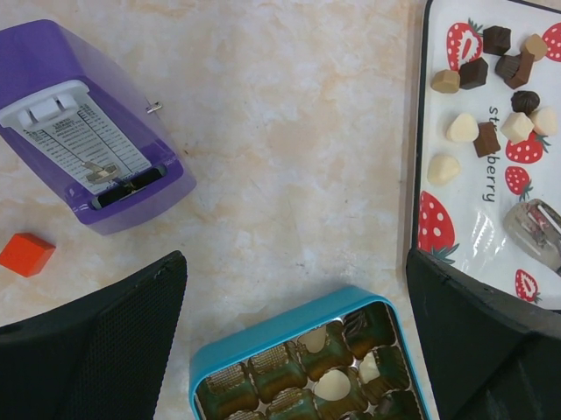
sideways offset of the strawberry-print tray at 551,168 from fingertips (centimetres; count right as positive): 30.2
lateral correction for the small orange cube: left
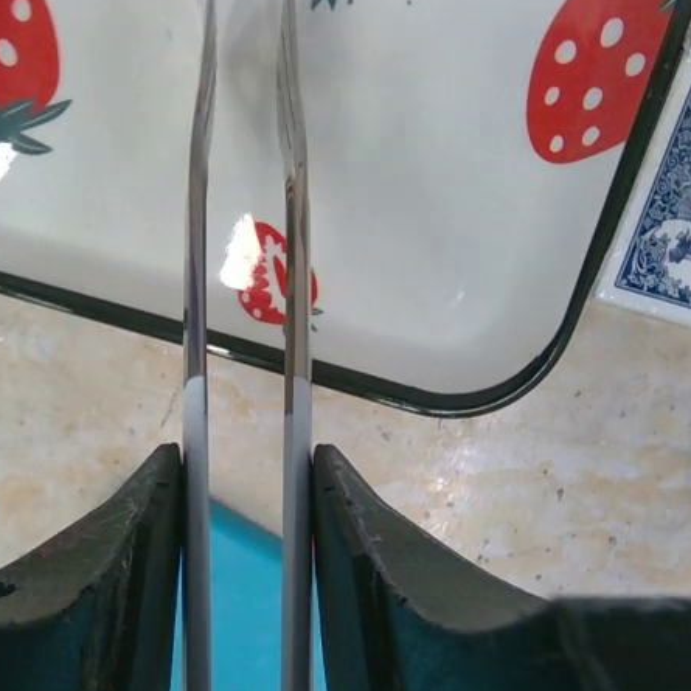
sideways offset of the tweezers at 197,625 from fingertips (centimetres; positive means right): -1.0
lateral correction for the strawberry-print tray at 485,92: right
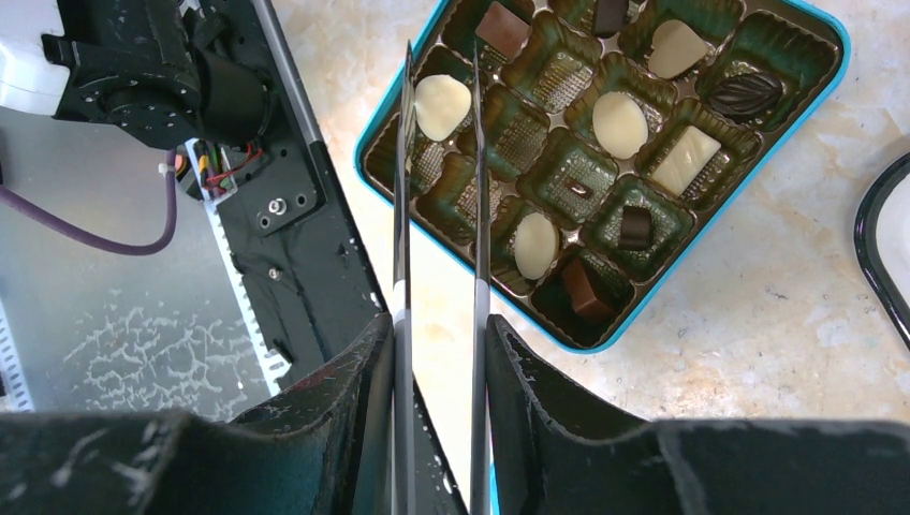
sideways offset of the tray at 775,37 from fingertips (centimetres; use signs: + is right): 14.8
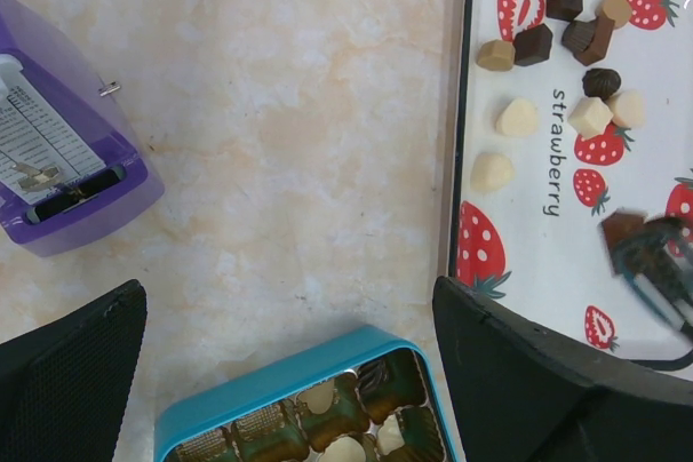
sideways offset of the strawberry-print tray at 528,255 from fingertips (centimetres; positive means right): 19.7
